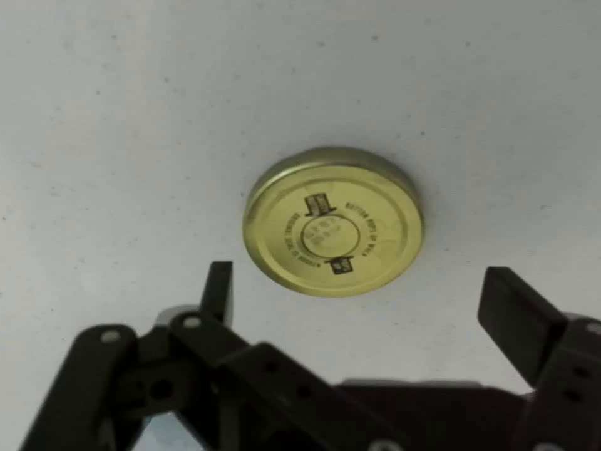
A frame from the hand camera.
greater camera distance (pixel <68, 416>, pixel <134, 129>): Pixel <134, 129>
pixel <51, 115>/pixel <384, 415> farther from lens: Pixel <51, 115>
spatial distance pixel <384, 415> to pixel <64, 27>: 13.6 cm
3D distance between pixel <68, 416> and pixel <134, 129>: 10.2 cm
camera-to-pixel <474, 64> distance: 13.8 cm
nearer the camera, pixel <234, 278> or pixel <64, 27>: Pixel <64, 27>
pixel <51, 115> / pixel <474, 64> distance: 13.7 cm
